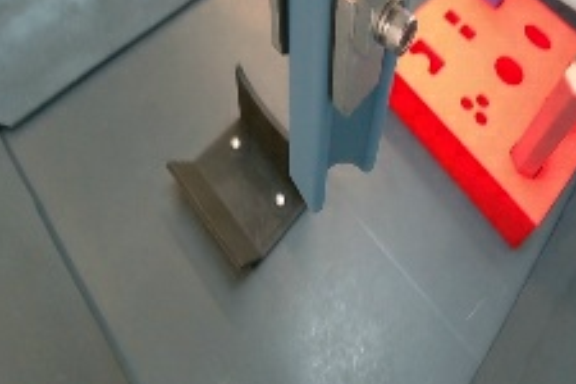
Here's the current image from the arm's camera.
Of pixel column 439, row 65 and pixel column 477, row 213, pixel column 477, row 213 is lower.
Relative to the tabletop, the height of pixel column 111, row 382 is 2.1 centimetres.
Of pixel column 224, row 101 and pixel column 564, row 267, pixel column 564, row 267 is higher.
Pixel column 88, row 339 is 2.1 centimetres above the tabletop.
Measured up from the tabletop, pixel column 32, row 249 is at 2.5 centimetres.
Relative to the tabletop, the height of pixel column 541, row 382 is 4.6 centimetres.
